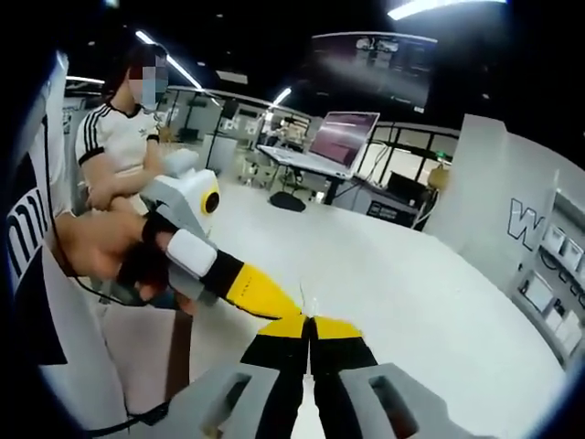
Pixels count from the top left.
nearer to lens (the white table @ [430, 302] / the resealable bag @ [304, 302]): the resealable bag
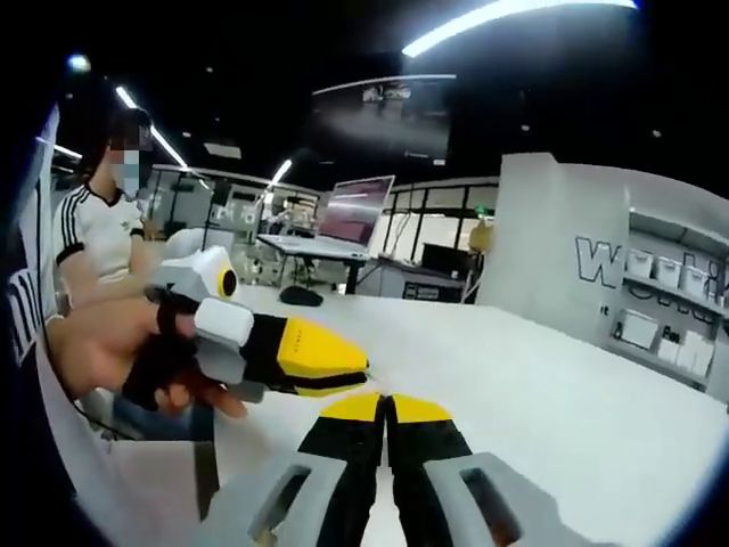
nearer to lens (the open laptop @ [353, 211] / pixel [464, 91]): the open laptop @ [353, 211]
